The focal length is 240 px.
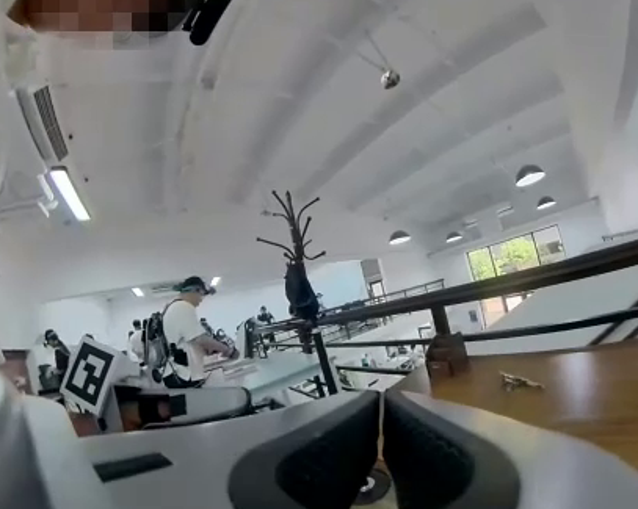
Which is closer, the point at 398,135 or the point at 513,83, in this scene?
the point at 513,83

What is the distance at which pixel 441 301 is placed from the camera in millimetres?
955

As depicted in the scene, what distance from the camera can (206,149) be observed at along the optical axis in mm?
3581

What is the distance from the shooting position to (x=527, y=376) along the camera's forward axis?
0.443 metres

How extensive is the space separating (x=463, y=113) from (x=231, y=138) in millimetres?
3780

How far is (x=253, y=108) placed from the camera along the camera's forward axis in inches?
120.42

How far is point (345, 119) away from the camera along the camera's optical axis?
3.565 m

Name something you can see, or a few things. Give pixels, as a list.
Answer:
- black railing (623,263)

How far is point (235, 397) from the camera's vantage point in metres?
0.204

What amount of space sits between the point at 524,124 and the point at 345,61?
3.594 meters

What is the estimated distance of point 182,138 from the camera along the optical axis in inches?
114.88

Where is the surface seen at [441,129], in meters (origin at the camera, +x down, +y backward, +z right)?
(-2.397, -3.731, 2.110)

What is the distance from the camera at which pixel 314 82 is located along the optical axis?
2.785 m

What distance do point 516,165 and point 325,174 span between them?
178.06 inches

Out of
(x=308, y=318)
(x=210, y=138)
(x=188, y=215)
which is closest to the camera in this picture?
(x=308, y=318)

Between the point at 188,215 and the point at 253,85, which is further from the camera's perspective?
the point at 188,215

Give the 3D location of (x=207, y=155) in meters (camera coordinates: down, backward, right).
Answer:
(-1.558, -3.716, -1.814)

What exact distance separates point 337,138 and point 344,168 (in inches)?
32.87
